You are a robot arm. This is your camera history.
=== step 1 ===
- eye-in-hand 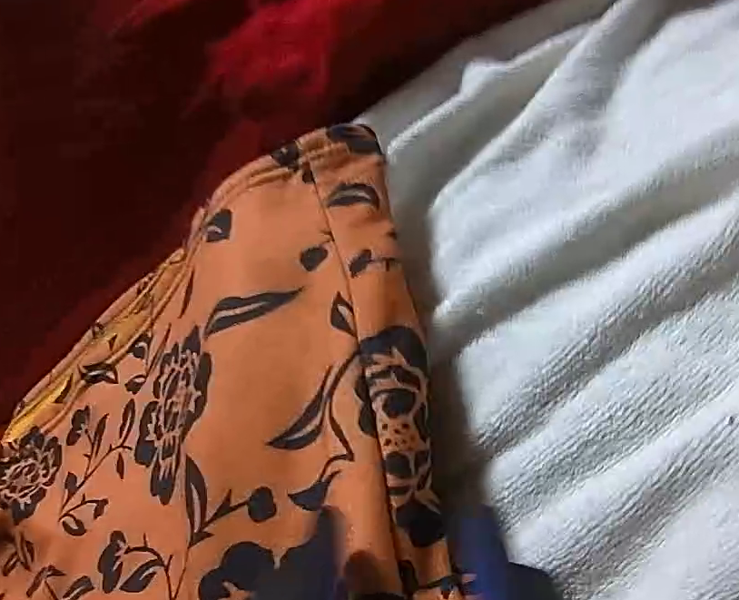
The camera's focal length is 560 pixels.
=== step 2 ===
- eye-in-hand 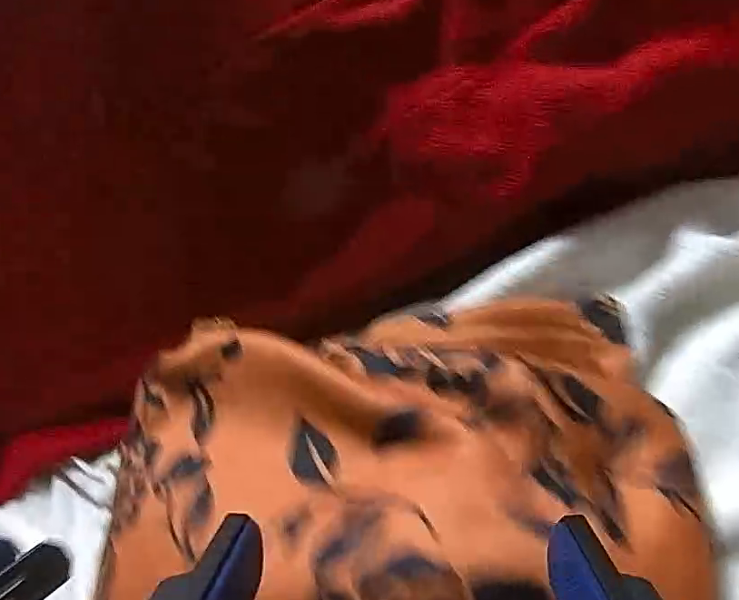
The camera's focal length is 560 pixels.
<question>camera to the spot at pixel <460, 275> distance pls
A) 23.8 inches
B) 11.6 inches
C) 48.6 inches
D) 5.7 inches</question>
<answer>B</answer>
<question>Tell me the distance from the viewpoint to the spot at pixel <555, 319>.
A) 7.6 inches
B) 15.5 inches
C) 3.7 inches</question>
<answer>A</answer>
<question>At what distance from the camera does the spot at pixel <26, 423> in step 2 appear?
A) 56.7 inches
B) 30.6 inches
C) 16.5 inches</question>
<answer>C</answer>
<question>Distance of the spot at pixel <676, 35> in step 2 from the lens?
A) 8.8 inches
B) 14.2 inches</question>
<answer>A</answer>
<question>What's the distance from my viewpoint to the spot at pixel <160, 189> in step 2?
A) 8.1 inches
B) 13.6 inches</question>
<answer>B</answer>
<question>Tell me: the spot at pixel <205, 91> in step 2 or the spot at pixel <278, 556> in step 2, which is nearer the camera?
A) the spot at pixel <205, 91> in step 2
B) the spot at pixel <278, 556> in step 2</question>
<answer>B</answer>
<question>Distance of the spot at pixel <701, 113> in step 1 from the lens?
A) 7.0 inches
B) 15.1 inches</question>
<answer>A</answer>
